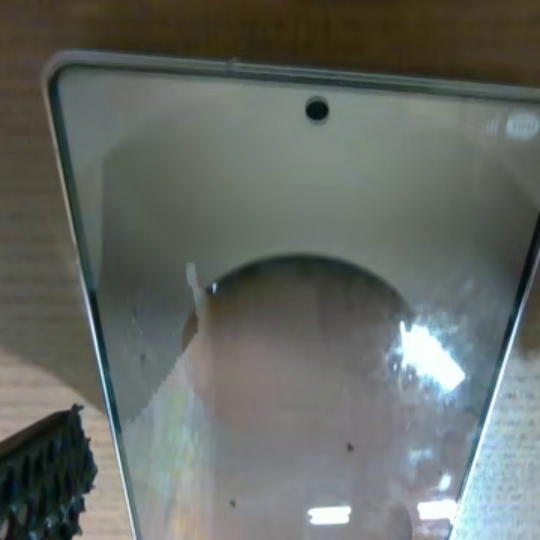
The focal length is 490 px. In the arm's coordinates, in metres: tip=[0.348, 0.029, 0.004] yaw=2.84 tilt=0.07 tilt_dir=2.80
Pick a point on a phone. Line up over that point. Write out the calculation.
Phone: at (311, 204)
Spot straight below the gripper: (334, 410)
Offset right in the image ≈ -0.004 m
Offset up in the image ≈ 0.047 m
Image right, in the arm's axes = (cos(yaw), sin(yaw)) = (cos(2.84), sin(2.84)) = (-0.955, 0.297)
Image up, in the arm's axes = (-sin(yaw), cos(yaw)) = (-0.297, -0.955)
Move = offset right · image right + offset up · image up = -0.004 · (-0.955, 0.297) + 0.047 · (-0.297, -0.955) = (-0.010, -0.046) m
Goal = tip + move = (0.348, 0.029) + (-0.010, -0.046) = (0.338, -0.017) m
Distance to move = √((-0.010)² + (-0.046)²) = 0.047 m
Lined up before the move (within 0.02 m)? 0.047 ≥ 0.02, so no
